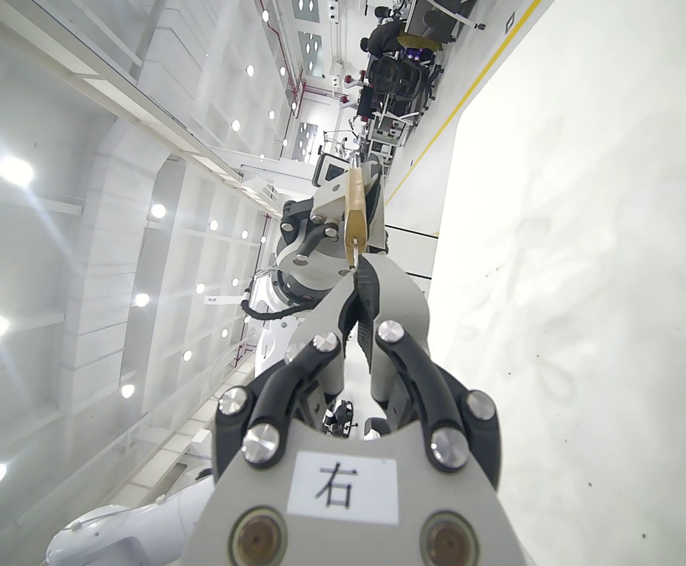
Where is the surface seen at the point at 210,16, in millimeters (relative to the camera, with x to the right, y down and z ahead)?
(-2082, -3757, 3436)

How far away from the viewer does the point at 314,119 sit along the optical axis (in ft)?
19.430

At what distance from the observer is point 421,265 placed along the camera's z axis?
2075 mm

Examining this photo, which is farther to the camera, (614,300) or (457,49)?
(457,49)

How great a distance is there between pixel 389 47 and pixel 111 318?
5309 mm

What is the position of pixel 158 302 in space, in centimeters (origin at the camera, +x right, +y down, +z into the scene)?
(-304.0, 51.3, 388.9)

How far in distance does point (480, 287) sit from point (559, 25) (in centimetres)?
32.5

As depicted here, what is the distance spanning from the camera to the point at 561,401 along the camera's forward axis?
20.5 centimetres

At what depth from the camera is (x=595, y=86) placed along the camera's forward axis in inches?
8.43

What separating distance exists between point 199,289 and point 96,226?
7.201ft

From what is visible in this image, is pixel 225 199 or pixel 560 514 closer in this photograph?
pixel 560 514

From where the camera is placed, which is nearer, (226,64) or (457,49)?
(457,49)

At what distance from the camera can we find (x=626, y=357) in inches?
6.32

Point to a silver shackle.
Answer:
[355, 162]

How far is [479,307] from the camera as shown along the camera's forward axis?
1.160 ft

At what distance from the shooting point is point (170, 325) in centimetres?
420.9

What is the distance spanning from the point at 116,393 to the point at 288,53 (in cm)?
707.9

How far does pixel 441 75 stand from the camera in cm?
339.9
